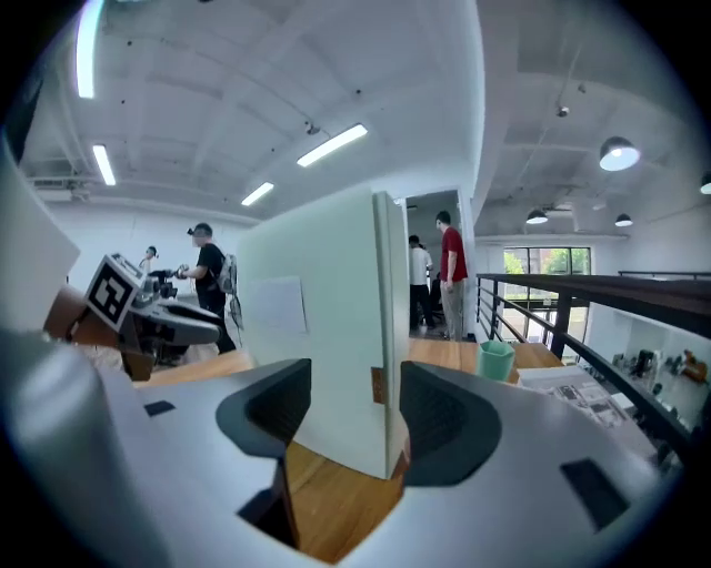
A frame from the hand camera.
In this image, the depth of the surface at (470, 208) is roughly 216.1cm.
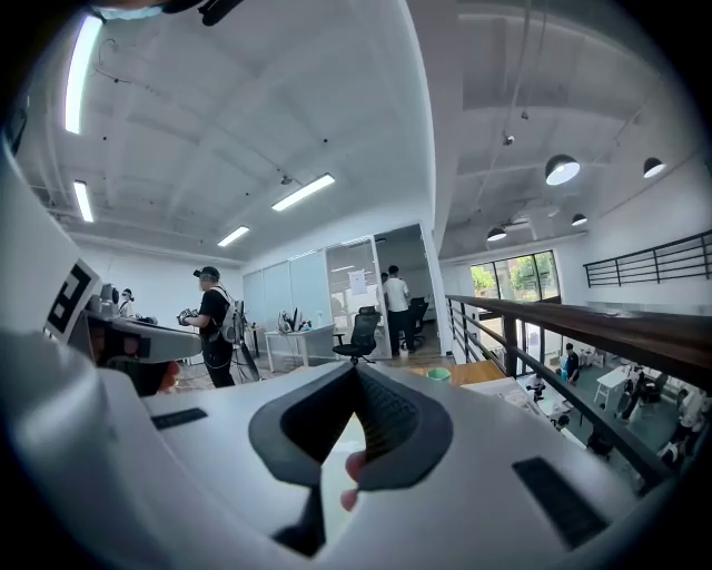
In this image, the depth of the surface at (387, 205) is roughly 307.8cm.
